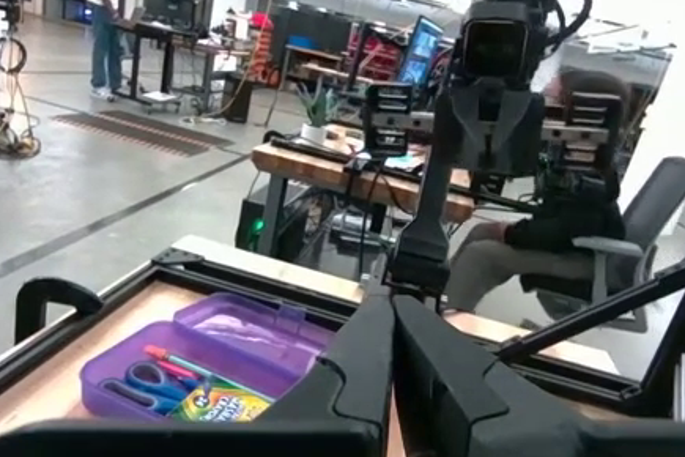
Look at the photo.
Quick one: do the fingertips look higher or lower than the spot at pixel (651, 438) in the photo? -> higher
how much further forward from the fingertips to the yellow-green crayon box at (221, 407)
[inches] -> 12 in
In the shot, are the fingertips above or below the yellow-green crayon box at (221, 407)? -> above
